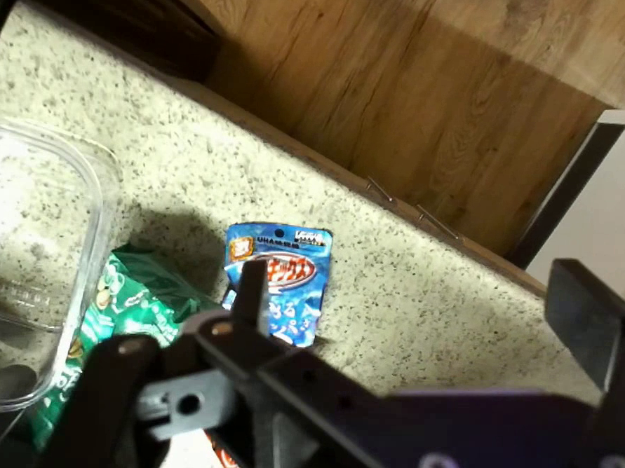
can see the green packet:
yes
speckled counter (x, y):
165,164
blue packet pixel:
298,287
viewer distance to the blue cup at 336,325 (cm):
not found
